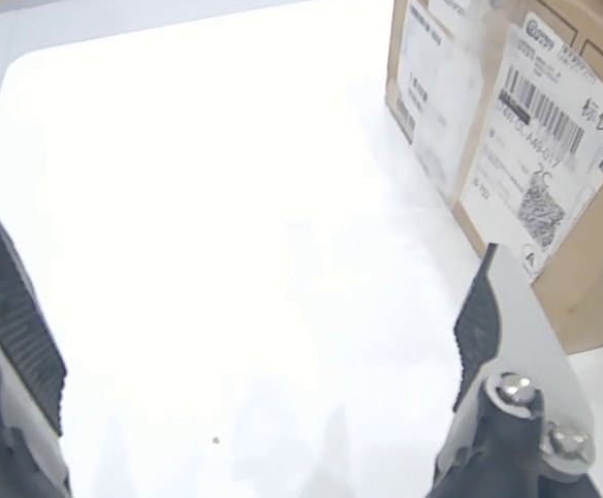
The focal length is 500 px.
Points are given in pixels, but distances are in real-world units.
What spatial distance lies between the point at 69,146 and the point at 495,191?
1.053 feet

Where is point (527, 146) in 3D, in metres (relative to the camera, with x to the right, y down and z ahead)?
(0.104, -0.048, 0.239)

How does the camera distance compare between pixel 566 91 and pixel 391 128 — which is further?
pixel 391 128

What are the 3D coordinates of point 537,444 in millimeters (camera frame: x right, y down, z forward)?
(38, 31, 84)

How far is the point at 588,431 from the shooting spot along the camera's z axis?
0.089m

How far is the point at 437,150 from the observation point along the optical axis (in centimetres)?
33.1

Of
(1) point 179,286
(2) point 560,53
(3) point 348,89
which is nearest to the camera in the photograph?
(2) point 560,53

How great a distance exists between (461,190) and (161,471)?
0.766 ft

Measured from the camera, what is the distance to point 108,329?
0.945ft

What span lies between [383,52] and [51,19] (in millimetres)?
1916

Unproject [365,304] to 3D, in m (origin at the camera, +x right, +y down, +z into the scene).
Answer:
(0.037, 0.032, 0.299)

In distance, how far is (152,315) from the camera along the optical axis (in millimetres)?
294

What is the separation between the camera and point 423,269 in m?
0.314

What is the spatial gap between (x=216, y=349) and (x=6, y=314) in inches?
7.74

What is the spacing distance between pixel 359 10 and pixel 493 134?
299mm

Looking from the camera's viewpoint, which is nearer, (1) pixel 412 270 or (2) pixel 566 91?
(2) pixel 566 91

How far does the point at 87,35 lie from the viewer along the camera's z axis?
5.714 feet

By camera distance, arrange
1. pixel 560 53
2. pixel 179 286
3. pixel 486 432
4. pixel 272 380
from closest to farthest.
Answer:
pixel 486 432 → pixel 560 53 → pixel 272 380 → pixel 179 286

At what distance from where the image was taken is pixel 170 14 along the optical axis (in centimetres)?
181.0

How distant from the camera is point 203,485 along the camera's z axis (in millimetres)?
238

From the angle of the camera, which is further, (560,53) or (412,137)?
(412,137)

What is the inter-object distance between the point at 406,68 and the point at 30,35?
194.5 cm

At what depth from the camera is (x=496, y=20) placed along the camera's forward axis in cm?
23.8
